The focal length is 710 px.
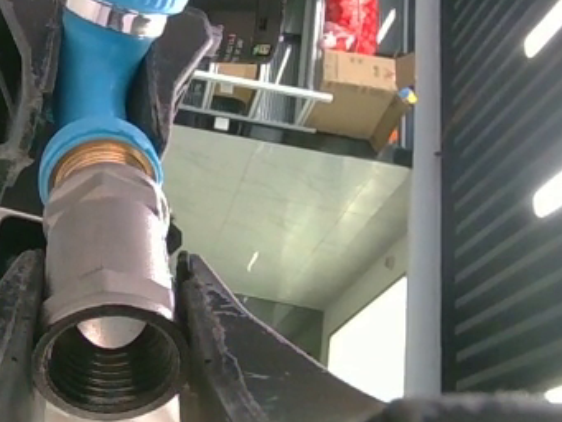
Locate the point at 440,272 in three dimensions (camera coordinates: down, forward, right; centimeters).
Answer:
(36.0, 451.8, 90.5)

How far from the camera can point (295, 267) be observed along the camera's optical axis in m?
5.350

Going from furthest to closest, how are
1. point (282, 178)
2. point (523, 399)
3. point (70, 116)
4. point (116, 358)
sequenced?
1. point (282, 178)
2. point (70, 116)
3. point (116, 358)
4. point (523, 399)

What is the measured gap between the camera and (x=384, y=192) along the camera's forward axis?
4726 mm

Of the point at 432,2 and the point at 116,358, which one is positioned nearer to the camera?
the point at 116,358

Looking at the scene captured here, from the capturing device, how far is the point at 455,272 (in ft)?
14.401

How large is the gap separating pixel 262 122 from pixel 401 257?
1.228 m

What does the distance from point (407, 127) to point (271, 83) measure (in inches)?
35.82

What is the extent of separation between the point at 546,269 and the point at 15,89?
3615mm

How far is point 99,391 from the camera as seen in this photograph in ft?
0.403

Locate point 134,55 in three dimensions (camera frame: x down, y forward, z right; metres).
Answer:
(-0.042, 0.187, -0.040)

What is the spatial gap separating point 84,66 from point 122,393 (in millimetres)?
92

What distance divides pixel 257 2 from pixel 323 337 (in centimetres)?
526.8

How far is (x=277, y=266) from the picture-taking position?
5351 millimetres

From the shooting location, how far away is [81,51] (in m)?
0.180

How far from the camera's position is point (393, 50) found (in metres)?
4.845

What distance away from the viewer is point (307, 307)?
5.541m

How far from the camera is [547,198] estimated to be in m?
3.620

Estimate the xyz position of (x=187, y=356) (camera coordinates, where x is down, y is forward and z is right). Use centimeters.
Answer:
(2.2, 10.8, -1.5)

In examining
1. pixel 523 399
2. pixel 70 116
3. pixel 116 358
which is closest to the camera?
pixel 523 399

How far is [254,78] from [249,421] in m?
4.495

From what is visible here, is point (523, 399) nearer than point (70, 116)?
Yes
